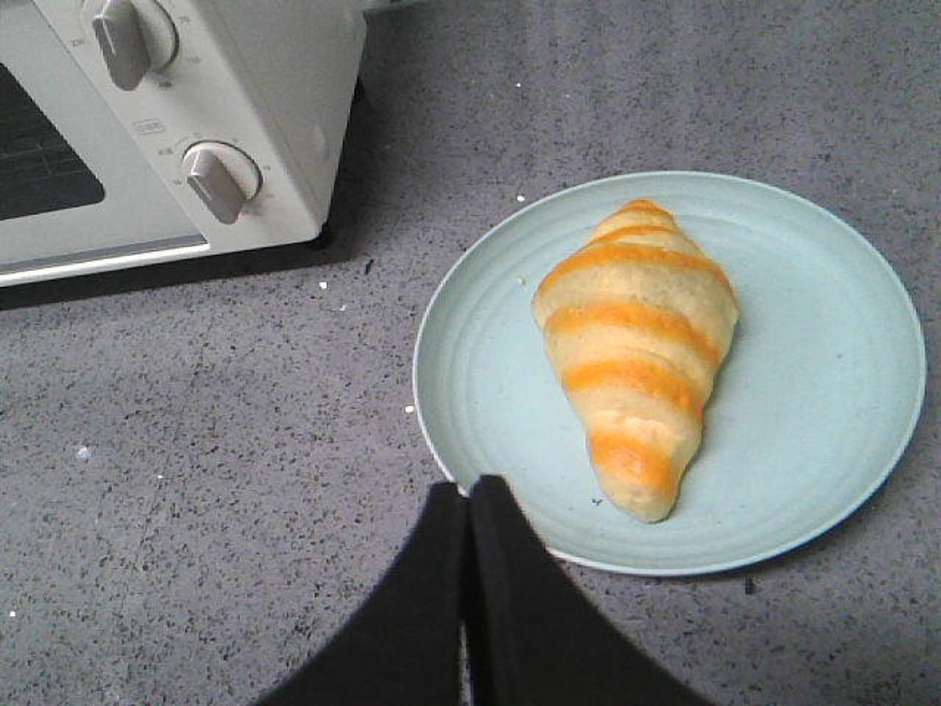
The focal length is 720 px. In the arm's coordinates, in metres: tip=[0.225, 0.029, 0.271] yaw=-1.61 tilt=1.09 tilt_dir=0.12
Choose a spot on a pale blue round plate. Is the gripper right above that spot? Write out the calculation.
Pale blue round plate: at (812, 412)
Where the gripper would land: below the image
Gap right in the image ≈ 0.091 m
Gap up in the image ≈ 0.109 m
Image right, in the arm's axes = (cos(yaw), sin(yaw)) = (cos(-1.61), sin(-1.61)) = (-0.039, -0.999)
Image up, in the arm's axes = (-sin(yaw), cos(yaw)) = (0.999, -0.039)
Move = gap right × image right + gap up × image up = 0.091 × (-0.039, -0.999) + 0.109 × (0.999, -0.039) = (0.105, -0.095) m
New position = tip + move = (0.225, 0.029) + (0.105, -0.095) = (0.330, -0.066) m
Length of the move = √(0.105² + (-0.095)²) = 0.142 m
Lined up (within 0.02 m)? 0.142 ≥ 0.02, so no
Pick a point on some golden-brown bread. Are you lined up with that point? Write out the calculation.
Golden-brown bread: at (635, 315)
Where the gripper would land: below the image
Gap right in the image ≈ 0.033 m
Gap up in the image ≈ 0.137 m
Image right, in the arm's axes = (cos(yaw), sin(yaw)) = (cos(-1.61), sin(-1.61)) = (-0.039, -0.999)
Image up, in the arm's axes = (-sin(yaw), cos(yaw)) = (0.999, -0.039)
Move = gap right × image right + gap up × image up = 0.033 × (-0.039, -0.999) + 0.137 × (0.999, -0.039) = (0.136, -0.038) m
New position = tip + move = (0.225, 0.029) + (0.136, -0.038) = (0.361, -0.009) m
Length of the move = √(0.136² + (-0.038)²) = 0.141 m
Lined up (within 0.02 m)? 0.141 ≥ 0.02, so no
